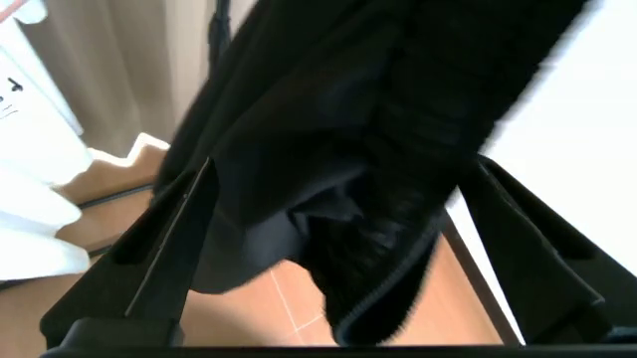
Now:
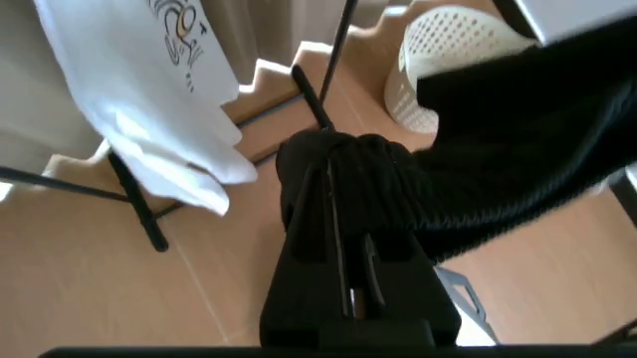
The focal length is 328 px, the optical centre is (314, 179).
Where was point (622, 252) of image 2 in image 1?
out of view
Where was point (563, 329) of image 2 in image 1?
out of view
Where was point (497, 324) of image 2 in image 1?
out of view
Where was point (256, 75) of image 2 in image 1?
[136, 149]
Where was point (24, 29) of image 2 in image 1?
out of view
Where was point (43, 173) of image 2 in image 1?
out of view
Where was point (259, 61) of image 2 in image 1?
[141, 135]
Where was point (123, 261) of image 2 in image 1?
out of view
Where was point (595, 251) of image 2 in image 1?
out of view
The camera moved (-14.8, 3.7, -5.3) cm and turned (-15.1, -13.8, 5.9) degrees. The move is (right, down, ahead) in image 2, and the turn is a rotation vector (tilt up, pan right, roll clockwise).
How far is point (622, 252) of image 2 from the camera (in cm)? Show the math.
In image 1: out of view, so can't triangulate
Depth ≈ 133.2 cm
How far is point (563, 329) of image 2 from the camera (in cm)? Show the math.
In image 1: out of view, so can't triangulate
Depth ≈ 125.6 cm
